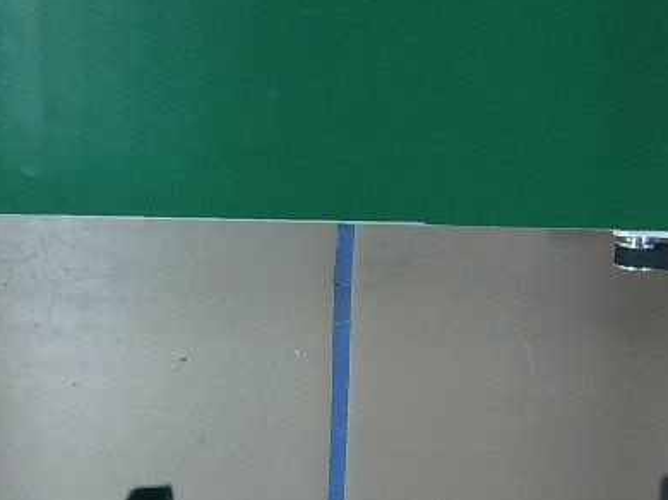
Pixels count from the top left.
If you stretched a string from the spot at (132, 391) straight to the spot at (547, 168), how long would it be?
=> 276mm
depth check: the spot at (326, 129) vs the spot at (521, 420), which is farther
=> The spot at (521, 420)
Where along the depth axis is the spot at (600, 226), counting from the camera?
=> 386mm
What is the distance between the camera and the spot at (201, 209)?
=> 387mm
Find the depth of the spot at (132, 391).
=> 486mm
Determine whether the spot at (485, 343) or the spot at (547, 168) is closer to the camera.
=> The spot at (547, 168)
Give an estimate of the distance between the spot at (600, 226) and the spot at (521, 420).
=> 153mm
